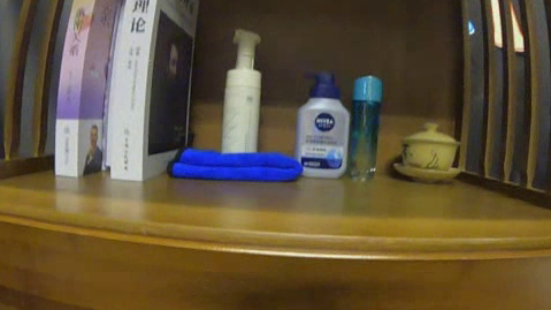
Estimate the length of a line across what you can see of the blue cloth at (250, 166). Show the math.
Actual span ≈ 13.2 cm
Edges: (173, 162), (300, 169)
Span in pixels = √((300 - 173)² + (169 - 162)²) = 127 px
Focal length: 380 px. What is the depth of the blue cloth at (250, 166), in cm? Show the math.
Depth = focal length × actual span / span in pixels = 380 × 13.2 / 127 = 39.5 cm
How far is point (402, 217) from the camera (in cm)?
25.9
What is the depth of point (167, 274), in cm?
19.3
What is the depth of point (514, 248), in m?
0.20
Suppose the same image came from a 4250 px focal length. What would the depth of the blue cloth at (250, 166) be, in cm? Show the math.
Depth = focal length × actual span / span in pixels = 4250 × 13.2 / 127 = 441.7 cm
